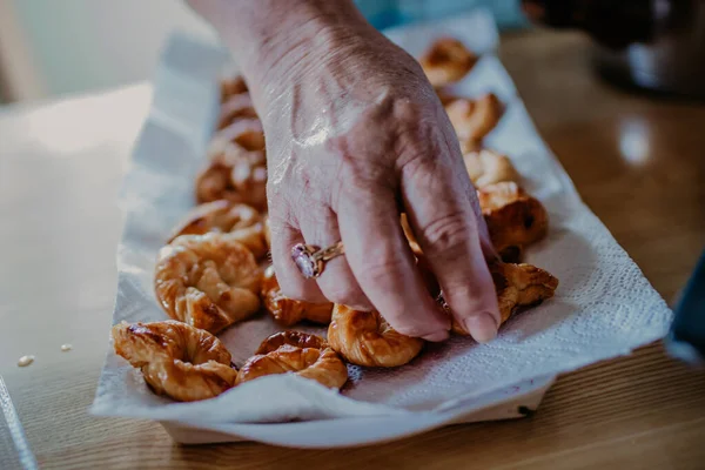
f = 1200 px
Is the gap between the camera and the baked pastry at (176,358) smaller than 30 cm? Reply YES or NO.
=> NO
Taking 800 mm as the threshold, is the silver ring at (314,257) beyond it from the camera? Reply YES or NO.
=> NO
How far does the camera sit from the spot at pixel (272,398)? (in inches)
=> 19.3 in
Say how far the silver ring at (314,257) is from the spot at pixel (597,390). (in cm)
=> 13.8 cm
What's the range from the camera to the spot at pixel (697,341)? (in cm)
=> 46.9 cm
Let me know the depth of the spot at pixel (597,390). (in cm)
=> 52.5 cm
